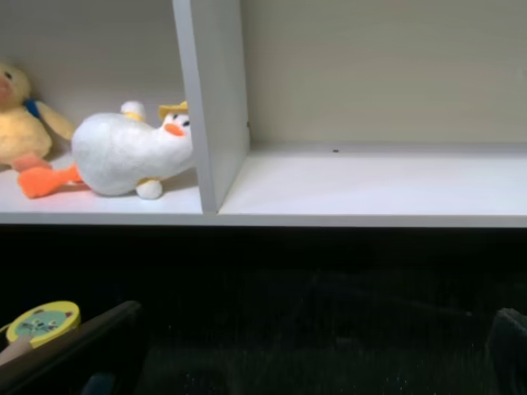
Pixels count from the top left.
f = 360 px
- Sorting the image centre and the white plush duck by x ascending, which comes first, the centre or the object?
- the object
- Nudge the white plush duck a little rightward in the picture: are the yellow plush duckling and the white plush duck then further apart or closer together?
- further apart
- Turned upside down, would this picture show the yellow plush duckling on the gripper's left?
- no
